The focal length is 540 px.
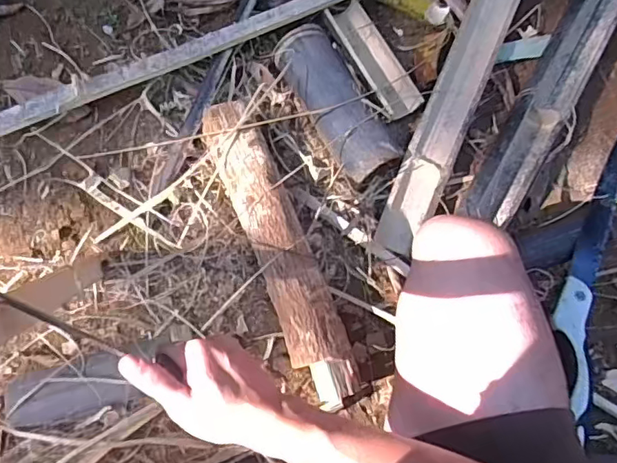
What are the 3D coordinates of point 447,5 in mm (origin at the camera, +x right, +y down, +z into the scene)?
(223, -365, 859)

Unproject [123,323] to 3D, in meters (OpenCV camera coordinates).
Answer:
(-0.253, 0.126, 0.730)

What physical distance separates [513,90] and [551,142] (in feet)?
0.369

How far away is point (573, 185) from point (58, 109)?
767mm

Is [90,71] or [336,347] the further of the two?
[90,71]

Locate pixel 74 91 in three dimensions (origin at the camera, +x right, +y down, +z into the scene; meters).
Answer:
(-0.342, -0.205, 0.766)

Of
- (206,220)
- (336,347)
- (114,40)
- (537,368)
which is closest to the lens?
(537,368)

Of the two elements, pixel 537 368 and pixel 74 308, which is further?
pixel 74 308

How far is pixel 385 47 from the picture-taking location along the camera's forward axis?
0.833m

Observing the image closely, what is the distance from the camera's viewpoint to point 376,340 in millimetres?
760

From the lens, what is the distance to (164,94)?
818 mm

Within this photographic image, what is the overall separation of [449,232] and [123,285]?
1.469 ft

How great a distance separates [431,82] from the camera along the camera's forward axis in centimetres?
83.4

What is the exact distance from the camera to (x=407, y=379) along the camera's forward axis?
0.529 metres

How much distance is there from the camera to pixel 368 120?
76.7 cm

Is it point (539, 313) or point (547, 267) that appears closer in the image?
point (539, 313)

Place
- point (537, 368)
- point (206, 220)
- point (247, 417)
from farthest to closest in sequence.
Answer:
1. point (206, 220)
2. point (537, 368)
3. point (247, 417)

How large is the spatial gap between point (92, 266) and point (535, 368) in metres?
0.566

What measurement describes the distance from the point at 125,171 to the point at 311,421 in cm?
50.0

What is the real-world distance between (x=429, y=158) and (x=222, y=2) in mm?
415

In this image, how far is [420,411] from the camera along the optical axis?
49.5cm

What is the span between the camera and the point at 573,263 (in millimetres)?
766

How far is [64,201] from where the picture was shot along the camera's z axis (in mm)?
763
